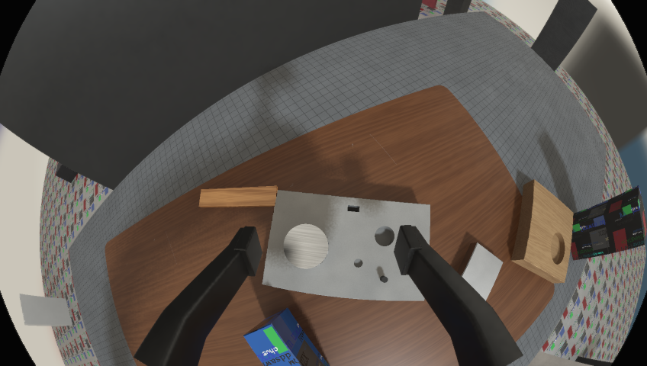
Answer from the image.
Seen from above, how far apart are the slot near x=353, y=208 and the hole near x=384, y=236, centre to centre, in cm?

3.5

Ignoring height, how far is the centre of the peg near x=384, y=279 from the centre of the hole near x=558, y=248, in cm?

24.6

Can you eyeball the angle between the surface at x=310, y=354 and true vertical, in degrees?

0

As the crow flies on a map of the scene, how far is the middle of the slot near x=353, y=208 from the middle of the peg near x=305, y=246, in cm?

4.9

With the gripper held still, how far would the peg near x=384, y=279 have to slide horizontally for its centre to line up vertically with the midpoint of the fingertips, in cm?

5.0

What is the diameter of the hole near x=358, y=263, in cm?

0.7

